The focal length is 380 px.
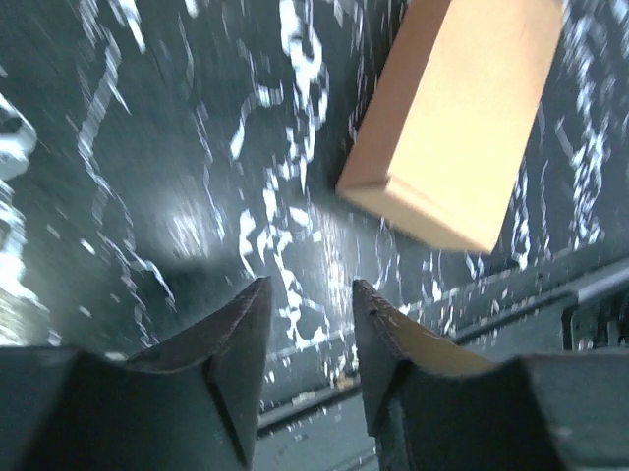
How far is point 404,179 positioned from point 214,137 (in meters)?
0.10

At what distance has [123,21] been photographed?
0.18m

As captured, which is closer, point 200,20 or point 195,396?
point 195,396

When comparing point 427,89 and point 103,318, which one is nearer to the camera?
point 103,318

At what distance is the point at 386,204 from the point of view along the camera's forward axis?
0.22 meters

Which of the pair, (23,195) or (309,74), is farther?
(309,74)

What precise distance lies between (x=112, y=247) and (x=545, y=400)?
0.619 feet

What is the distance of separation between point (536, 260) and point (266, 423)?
26.8 cm

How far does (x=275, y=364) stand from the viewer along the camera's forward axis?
0.23 metres

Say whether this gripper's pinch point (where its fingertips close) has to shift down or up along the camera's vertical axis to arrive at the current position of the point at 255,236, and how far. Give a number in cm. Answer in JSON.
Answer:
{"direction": "up", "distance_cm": 2.0}

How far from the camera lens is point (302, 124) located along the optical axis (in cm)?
22.6

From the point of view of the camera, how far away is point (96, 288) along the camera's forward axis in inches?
6.99

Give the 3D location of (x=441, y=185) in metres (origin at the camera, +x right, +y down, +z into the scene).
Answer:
(0.070, -0.030, 0.212)

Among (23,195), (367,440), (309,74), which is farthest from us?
(367,440)

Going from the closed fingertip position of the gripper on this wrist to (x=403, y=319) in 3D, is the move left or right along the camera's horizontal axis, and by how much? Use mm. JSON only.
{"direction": "right", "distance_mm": 25}

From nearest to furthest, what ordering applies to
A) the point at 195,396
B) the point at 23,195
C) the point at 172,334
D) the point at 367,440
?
1. the point at 195,396
2. the point at 23,195
3. the point at 172,334
4. the point at 367,440

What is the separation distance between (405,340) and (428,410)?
36 millimetres

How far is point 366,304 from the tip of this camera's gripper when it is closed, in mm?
39

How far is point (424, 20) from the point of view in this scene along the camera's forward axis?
0.751 feet

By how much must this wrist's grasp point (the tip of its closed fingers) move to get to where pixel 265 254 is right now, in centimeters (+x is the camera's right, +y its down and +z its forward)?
(-2.6, -1.1, 6.8)

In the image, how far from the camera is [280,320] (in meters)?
0.22

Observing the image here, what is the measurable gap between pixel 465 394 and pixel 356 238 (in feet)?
0.66

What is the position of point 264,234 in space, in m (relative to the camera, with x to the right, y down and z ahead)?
(-0.029, -0.003, 0.217)

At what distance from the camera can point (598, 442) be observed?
29 mm

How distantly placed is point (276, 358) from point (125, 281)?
0.10 m

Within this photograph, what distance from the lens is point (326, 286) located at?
0.24 metres

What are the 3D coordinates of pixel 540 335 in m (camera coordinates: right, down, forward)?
(0.201, 0.086, 0.340)
